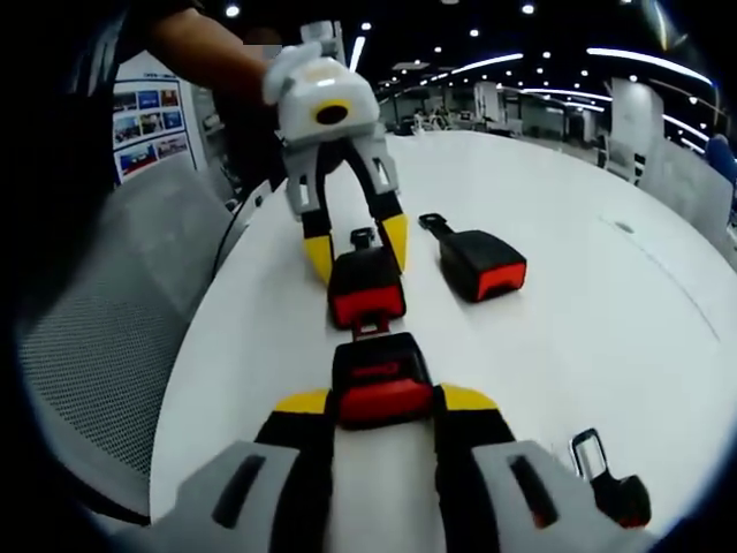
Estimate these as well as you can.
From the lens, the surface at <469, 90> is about 423 centimetres away.
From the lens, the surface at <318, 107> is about 11 centimetres away.
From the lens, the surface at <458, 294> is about 18 centimetres away.
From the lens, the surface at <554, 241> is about 22 centimetres away.
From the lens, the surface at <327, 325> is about 17 centimetres away.
